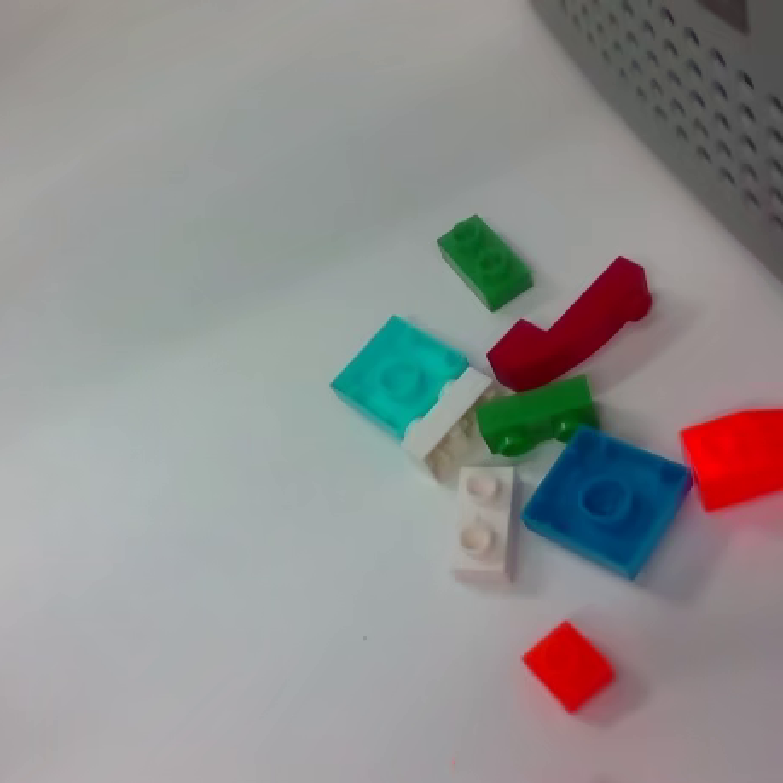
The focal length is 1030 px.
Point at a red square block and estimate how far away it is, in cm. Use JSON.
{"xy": [565, 661], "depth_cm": 26.2}
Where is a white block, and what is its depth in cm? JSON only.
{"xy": [485, 495], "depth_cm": 29.1}
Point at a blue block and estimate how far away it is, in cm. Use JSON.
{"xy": [609, 495], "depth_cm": 27.7}
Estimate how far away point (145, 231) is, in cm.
43.2
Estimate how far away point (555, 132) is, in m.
0.362
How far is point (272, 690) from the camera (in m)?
0.302
